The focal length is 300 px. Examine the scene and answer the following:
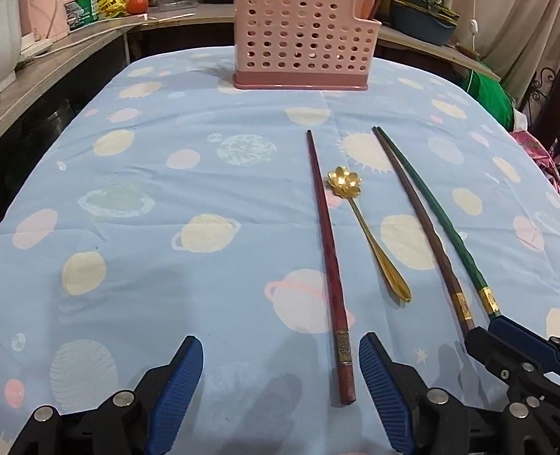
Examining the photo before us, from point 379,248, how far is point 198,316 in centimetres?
12.4

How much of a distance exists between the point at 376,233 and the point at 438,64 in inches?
35.37

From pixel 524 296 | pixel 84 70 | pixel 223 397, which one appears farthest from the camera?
pixel 84 70

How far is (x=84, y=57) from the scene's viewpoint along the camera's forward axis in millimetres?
340

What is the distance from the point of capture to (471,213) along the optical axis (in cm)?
22.8

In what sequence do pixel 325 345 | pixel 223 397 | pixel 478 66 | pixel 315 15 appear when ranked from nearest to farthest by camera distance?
1. pixel 223 397
2. pixel 325 345
3. pixel 315 15
4. pixel 478 66

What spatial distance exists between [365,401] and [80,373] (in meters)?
0.16

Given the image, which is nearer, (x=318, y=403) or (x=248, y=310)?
(x=318, y=403)

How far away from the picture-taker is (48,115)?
43.5cm

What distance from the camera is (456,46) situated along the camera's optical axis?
814 mm

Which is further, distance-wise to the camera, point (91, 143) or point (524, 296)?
point (91, 143)

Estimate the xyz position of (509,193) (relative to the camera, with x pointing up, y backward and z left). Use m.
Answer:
(0.046, -0.260, -0.256)

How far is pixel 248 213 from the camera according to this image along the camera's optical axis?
8.14 inches

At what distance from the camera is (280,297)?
166 mm

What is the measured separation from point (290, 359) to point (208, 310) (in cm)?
5.2

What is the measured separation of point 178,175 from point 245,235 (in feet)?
0.28

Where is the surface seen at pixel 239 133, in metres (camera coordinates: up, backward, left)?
(0.090, -0.273, 0.038)

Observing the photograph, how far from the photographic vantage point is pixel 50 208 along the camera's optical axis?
0.655 feet

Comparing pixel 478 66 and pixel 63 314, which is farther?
pixel 478 66

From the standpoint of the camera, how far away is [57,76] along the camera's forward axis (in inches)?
11.20

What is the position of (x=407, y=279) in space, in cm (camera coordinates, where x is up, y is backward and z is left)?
(-3.2, -18.0, -8.3)

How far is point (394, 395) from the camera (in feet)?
0.25
